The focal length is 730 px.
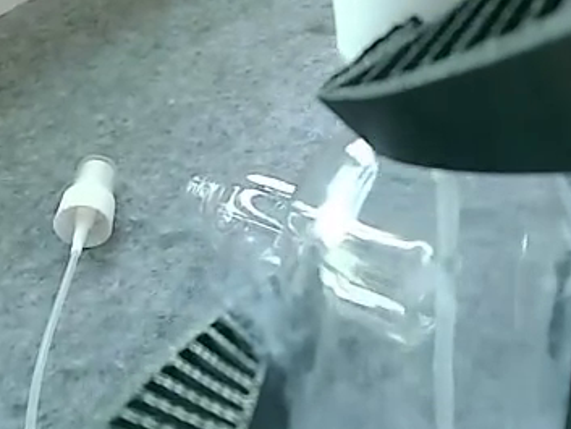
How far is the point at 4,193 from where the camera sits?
0.352 m

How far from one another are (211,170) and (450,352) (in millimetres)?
255

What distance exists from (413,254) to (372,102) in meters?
0.028

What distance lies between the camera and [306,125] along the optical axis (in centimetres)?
35.6

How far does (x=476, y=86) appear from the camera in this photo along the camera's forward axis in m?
0.059

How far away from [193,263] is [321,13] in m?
0.211

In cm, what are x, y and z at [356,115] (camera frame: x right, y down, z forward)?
(0.7, -1.0, 7.4)

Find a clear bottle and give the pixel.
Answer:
(479, 313)

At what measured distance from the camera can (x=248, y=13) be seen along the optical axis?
454mm

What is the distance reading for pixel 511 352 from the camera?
0.308 ft

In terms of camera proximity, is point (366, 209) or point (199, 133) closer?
point (366, 209)

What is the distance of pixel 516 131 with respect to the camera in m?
0.059

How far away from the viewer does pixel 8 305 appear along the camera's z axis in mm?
296

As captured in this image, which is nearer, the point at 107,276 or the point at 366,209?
the point at 366,209

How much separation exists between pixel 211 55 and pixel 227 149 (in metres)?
0.095

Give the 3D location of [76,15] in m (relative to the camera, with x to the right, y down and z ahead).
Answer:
(-0.136, -0.131, 0.486)

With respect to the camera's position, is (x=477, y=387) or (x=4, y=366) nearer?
(x=477, y=387)

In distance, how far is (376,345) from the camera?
9.6 cm
